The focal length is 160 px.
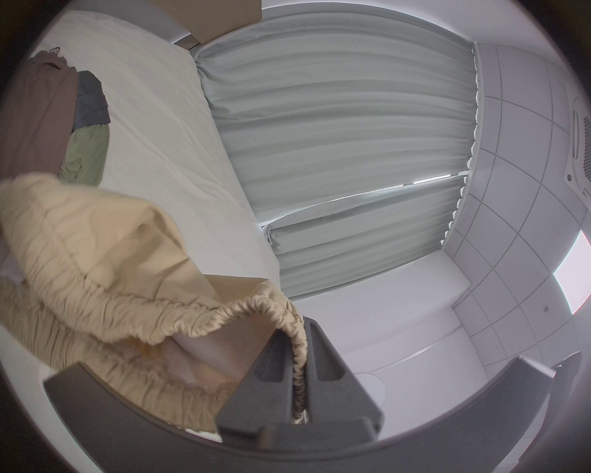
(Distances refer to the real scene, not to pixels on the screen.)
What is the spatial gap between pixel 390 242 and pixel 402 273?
709mm

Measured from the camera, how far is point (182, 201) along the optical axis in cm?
44.3

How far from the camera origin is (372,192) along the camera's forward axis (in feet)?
4.412

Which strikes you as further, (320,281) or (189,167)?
(320,281)

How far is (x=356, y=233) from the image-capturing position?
1.606 meters

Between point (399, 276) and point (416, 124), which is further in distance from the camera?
point (399, 276)

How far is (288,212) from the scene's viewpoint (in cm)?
138.7

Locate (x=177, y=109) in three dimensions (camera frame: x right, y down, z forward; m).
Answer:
(-0.478, -0.518, 0.442)

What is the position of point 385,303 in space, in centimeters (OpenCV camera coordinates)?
(123.3, 90.8, 191.1)

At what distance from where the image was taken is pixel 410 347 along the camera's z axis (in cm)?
178.6

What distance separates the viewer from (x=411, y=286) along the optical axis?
1932mm

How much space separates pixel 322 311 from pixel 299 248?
3.423ft

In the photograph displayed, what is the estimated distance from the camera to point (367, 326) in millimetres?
1810

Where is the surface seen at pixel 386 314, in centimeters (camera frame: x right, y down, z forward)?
(121.4, 104.1, 182.1)

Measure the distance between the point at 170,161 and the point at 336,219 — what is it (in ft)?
4.310

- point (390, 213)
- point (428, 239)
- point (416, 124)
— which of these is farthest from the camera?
point (428, 239)

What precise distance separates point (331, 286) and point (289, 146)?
5.999ft

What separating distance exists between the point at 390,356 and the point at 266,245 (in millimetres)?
2416

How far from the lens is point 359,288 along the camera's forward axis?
6.969ft

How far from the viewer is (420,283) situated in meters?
1.912

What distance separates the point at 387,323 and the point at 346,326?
0.549 meters

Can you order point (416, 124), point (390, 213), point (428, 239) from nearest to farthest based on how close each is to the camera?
point (416, 124), point (390, 213), point (428, 239)

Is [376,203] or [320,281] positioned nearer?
[376,203]
